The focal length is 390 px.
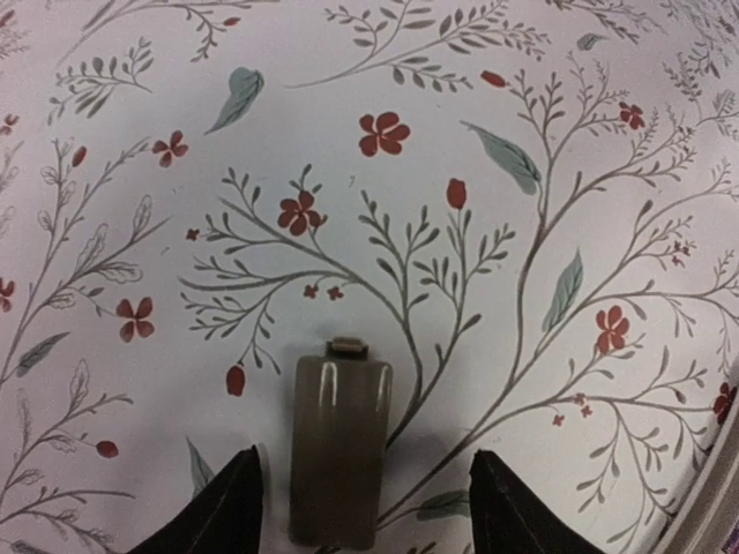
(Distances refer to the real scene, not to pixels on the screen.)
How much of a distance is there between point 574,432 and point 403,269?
73 mm

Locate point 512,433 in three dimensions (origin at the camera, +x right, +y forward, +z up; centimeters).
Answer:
(4.2, 10.1, -4.6)

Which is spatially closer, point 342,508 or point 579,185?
point 342,508

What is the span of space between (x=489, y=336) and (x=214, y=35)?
0.14 meters

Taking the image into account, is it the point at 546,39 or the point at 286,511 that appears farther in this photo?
the point at 546,39

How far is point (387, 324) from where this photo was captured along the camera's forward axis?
0.11 m

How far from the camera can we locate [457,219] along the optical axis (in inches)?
4.42

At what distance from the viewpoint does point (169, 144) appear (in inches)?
4.43

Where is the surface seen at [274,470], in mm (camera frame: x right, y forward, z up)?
(-25, 96, -54)

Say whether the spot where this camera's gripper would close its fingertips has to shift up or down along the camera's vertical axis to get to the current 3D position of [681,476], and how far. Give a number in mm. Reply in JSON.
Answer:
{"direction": "down", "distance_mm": 24}

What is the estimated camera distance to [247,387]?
0.329 feet

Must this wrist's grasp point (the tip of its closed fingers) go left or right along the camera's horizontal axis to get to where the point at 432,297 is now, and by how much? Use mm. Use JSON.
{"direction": "right", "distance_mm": 18}

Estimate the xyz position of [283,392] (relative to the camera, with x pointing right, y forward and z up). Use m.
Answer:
(-0.022, 0.101, -0.033)

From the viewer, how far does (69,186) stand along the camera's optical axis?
0.11 m

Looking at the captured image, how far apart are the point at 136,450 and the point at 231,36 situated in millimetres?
143

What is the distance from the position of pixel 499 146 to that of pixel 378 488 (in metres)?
0.11

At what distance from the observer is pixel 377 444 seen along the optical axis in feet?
0.31

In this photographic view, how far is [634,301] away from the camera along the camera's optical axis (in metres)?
0.11

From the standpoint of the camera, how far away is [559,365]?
10.6 cm

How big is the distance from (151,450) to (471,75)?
15.9 cm

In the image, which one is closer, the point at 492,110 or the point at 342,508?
the point at 342,508

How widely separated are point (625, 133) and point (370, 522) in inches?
6.30

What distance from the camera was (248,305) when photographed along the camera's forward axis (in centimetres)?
10.5

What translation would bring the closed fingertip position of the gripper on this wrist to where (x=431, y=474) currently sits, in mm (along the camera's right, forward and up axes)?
(18, 5, -4)

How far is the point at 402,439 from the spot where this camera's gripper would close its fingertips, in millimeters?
13
